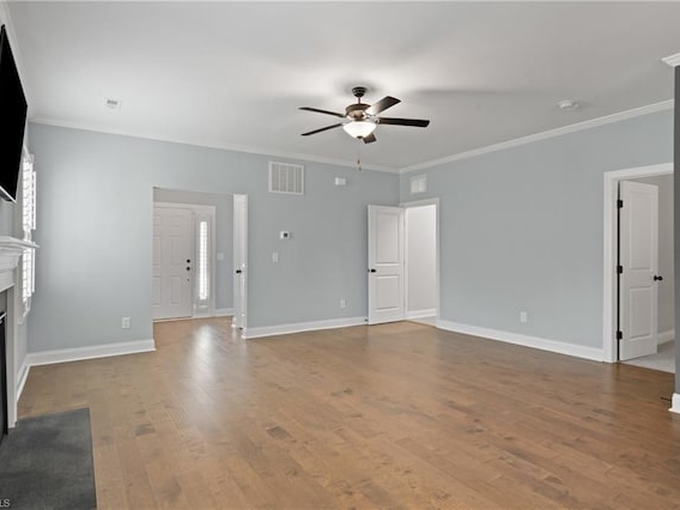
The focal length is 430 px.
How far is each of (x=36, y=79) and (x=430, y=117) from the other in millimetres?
3814

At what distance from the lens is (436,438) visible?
2842 millimetres

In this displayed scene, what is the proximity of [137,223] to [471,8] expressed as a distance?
14.6 feet

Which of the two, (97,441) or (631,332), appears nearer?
(97,441)

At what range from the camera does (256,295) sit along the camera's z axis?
20.5ft

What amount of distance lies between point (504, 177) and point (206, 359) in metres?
4.59

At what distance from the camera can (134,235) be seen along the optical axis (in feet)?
17.5

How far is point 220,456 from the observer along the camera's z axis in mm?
2608

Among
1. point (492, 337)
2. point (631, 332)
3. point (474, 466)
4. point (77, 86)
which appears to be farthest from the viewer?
point (492, 337)

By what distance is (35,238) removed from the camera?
4726 mm

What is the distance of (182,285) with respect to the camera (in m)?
8.10

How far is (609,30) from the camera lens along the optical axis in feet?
9.50

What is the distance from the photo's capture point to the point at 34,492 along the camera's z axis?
2.25 metres

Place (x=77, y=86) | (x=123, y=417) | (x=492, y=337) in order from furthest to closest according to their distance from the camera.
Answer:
(x=492, y=337) > (x=77, y=86) > (x=123, y=417)

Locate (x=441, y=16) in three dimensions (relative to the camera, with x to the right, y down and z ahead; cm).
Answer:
(65, -153, 273)

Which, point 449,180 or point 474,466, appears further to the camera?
point 449,180

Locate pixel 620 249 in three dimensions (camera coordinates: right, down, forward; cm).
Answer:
(320, -6, 483)

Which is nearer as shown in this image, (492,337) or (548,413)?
(548,413)

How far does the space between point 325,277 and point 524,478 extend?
4823mm

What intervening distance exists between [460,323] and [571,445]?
3865 millimetres

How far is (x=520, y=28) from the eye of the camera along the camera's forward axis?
287 centimetres

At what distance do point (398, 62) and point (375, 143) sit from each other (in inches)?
98.0

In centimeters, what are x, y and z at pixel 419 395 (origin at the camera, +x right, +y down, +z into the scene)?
(69, 123, 371)
